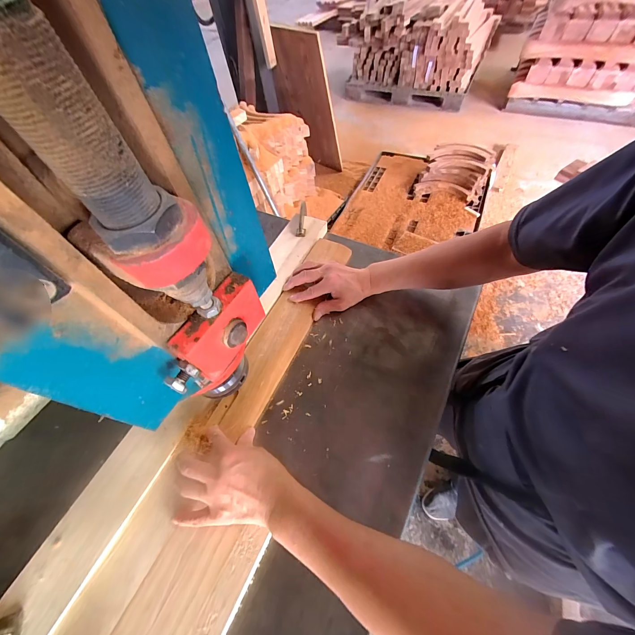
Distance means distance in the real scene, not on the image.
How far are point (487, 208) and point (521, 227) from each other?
6.526 ft

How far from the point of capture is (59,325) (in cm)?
12.2

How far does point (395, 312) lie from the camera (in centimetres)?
54.4

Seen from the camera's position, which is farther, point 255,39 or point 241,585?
point 255,39

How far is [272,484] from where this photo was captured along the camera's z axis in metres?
0.334

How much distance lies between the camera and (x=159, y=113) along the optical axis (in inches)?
4.87

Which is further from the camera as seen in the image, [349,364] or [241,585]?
[349,364]

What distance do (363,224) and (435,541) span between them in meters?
1.626

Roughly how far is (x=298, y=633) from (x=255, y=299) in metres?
0.393

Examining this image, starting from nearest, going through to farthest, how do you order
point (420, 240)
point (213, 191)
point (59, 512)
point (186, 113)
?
point (186, 113), point (213, 191), point (59, 512), point (420, 240)

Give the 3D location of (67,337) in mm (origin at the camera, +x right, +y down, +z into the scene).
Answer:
(-112, 9, 126)

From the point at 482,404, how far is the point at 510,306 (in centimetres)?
143.4

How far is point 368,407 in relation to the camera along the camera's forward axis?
44.6 centimetres

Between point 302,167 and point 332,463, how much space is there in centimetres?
170.2

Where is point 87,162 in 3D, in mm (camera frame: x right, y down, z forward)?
(-73, -49, 89)

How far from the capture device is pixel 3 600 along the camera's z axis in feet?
1.100

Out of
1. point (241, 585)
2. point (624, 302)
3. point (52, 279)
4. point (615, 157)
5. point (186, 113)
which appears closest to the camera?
point (52, 279)

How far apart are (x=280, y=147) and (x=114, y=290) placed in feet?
5.264

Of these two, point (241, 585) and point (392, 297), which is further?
point (392, 297)

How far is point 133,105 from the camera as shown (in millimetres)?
109

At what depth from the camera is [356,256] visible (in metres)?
0.616

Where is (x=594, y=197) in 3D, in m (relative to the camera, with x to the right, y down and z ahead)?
(0.294, -0.127, 0.298)

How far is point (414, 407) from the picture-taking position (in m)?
0.443
